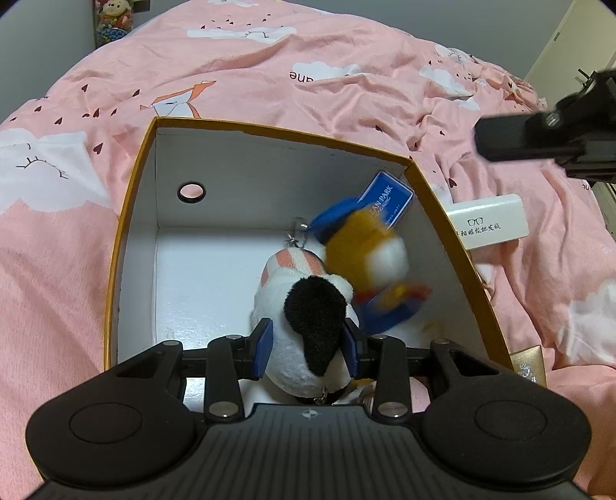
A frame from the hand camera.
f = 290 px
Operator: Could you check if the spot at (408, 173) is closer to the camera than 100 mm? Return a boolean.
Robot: false
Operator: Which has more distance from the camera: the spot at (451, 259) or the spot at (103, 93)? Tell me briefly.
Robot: Looks like the spot at (103, 93).
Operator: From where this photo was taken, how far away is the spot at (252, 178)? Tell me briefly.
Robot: Estimated at 196 mm.
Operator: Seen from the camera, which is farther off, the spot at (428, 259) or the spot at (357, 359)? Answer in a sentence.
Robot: I'd go with the spot at (428, 259).
